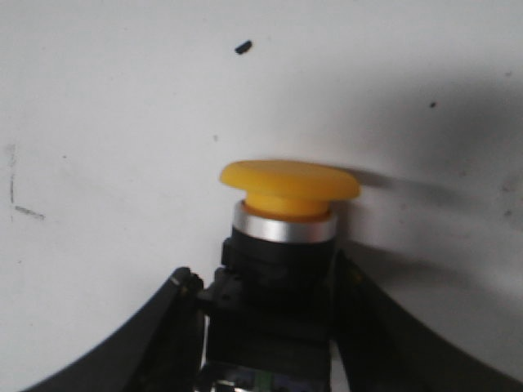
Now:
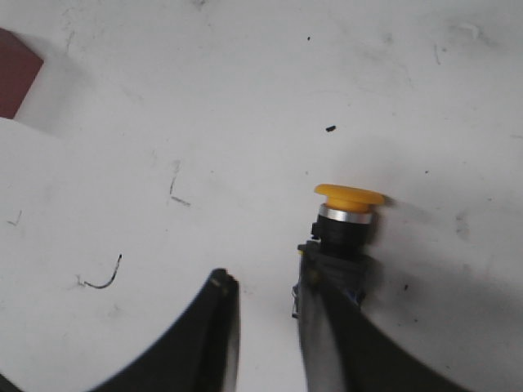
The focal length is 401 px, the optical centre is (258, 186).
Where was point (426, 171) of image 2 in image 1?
[433, 104]
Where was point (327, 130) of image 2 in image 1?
[237, 51]
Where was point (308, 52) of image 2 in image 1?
out of view
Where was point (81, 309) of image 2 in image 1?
out of view
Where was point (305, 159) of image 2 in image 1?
[209, 114]
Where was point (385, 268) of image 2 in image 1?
hidden
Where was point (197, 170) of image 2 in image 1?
[42, 158]
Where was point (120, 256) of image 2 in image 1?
out of view
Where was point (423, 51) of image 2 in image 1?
out of view
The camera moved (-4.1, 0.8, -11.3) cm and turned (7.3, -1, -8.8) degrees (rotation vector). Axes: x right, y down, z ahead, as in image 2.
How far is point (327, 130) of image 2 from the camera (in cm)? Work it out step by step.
In image 1: (237, 51)
Lens distortion: small
Without the rotation = (237, 51) rotated by (-7.3, 1, 8.8) degrees = (261, 105)
Shift in x = 261 − 327 = -66 px
Pixels from centre = 261 − 258 = 3 px
Depth = (focal length × move right − pixels from centre × move ahead) / shift = (401 × (-4.1) − 3 × (-11.3)) / (-66) = (-1644.1 − (-33.9)) / (-66) = -1610.2 / (-66) = 24.4 cm
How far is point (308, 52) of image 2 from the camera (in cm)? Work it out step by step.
In image 1: out of view, so can't triangulate
Depth by eye ≈ 25.5 cm
